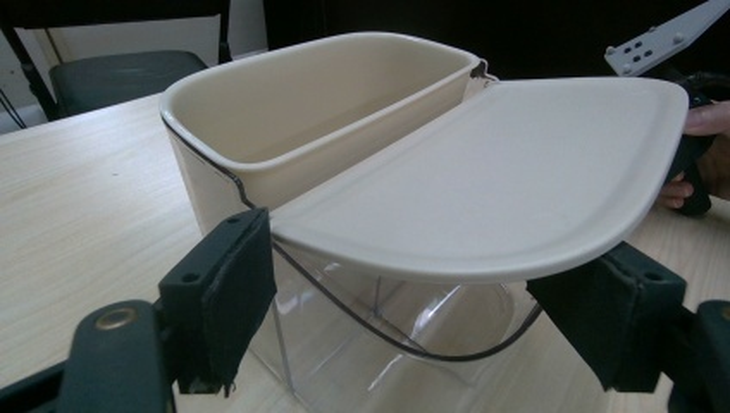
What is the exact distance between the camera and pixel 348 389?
197mm

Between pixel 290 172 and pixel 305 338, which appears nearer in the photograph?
pixel 290 172

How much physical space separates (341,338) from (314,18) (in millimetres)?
1244

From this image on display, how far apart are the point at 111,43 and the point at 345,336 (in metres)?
1.614

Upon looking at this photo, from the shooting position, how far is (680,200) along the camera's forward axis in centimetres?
31.1

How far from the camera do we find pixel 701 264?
292 millimetres

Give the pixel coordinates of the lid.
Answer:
(500, 172)

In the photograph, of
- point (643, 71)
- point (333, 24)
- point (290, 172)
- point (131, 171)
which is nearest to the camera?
point (290, 172)

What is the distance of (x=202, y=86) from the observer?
0.157m

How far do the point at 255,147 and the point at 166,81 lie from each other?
1089mm

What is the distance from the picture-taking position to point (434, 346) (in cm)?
22.0

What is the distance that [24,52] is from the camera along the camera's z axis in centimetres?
80.7

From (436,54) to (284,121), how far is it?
0.094 metres

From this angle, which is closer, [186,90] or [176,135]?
[176,135]

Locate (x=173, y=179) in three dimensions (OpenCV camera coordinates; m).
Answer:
(-0.165, -0.023, 0.323)

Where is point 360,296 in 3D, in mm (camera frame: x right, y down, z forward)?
(-2, 59, 240)

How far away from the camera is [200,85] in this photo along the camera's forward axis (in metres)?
0.156

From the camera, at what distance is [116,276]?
0.241 m
